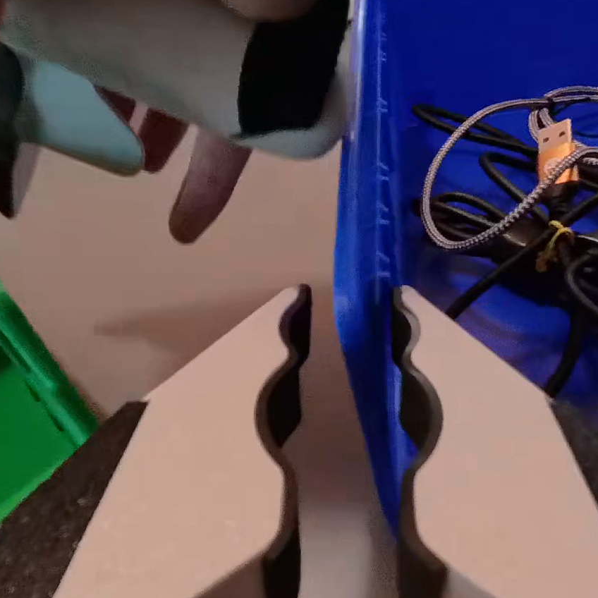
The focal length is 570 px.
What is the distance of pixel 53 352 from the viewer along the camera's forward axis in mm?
273

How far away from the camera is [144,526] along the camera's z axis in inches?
2.90

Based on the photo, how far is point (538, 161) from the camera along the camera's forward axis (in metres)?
0.264

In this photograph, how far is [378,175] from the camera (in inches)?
6.93

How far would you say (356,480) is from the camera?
0.191 metres

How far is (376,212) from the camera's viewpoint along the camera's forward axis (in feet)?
0.530

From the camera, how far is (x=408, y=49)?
0.329 metres

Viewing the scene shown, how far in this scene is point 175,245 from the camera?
318mm

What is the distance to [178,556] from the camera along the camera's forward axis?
0.069 meters
